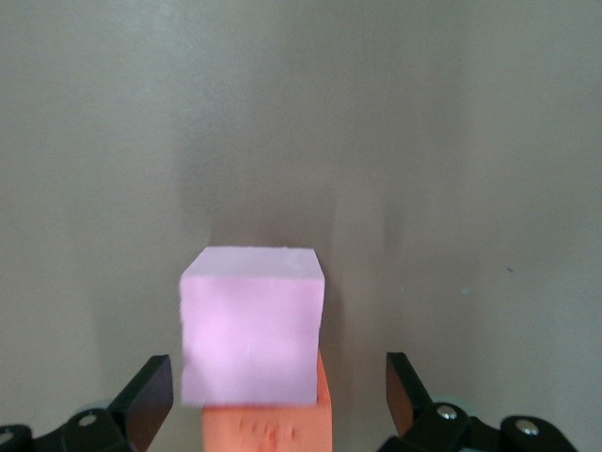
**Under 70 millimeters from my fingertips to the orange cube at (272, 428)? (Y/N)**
Y

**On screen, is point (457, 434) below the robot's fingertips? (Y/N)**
Y

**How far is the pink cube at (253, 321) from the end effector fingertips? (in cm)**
2.8 centimeters

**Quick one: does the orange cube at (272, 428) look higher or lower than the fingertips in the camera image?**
lower

